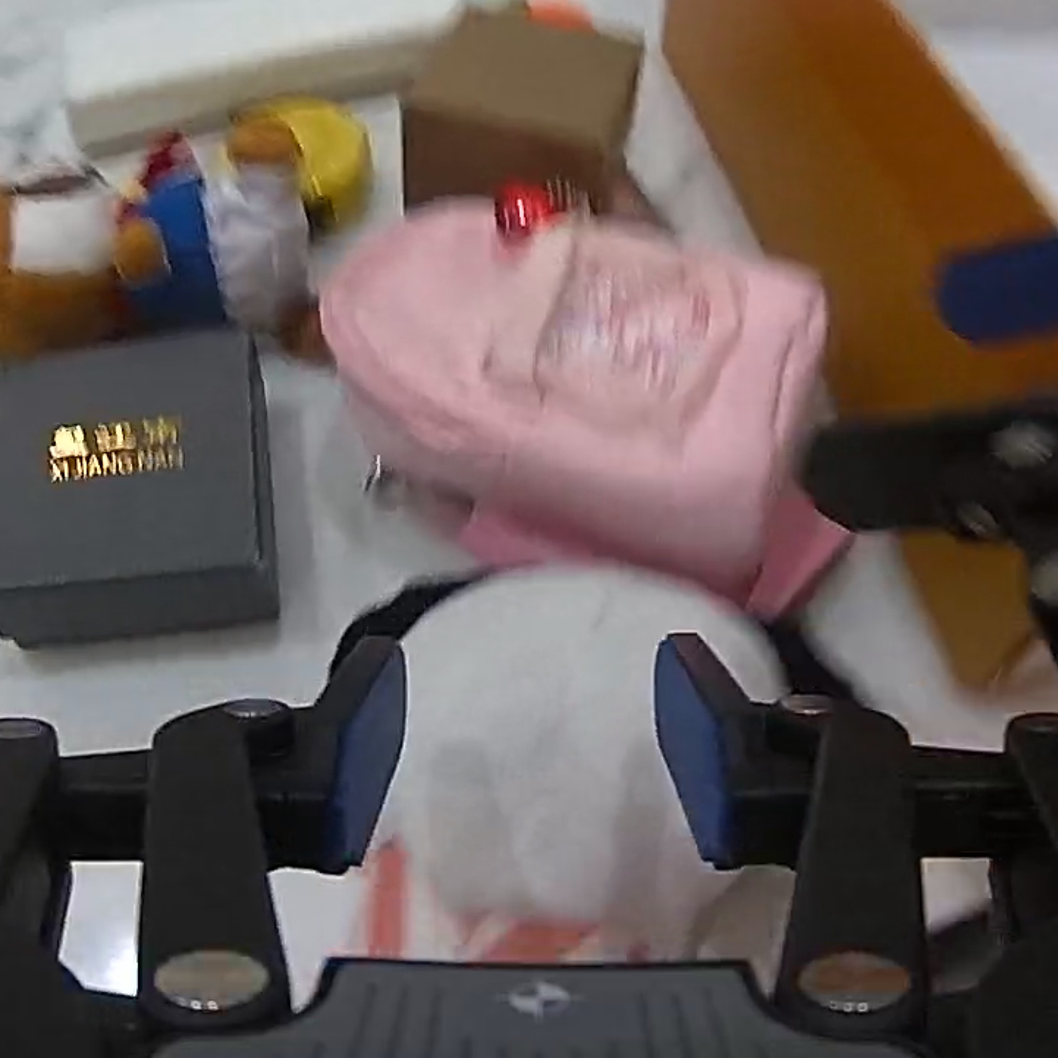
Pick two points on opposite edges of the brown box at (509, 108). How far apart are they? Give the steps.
Real span ≈ 6.5 cm
Edge pixels: (402, 109), (632, 107)
Span in the image = sqrt((632 - 402)^2 + (109 - 107)^2) = 230 px
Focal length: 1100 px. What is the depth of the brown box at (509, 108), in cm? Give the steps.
Distance = focal length * real span / span in the image = 1100 * 6.5 / 230 = 31.1 cm
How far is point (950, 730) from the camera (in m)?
0.260
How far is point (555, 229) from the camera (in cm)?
28.2
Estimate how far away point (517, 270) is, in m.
0.276
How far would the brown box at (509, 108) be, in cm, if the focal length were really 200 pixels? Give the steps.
Distance = focal length * real span / span in the image = 200 * 6.5 / 230 = 5.7 cm
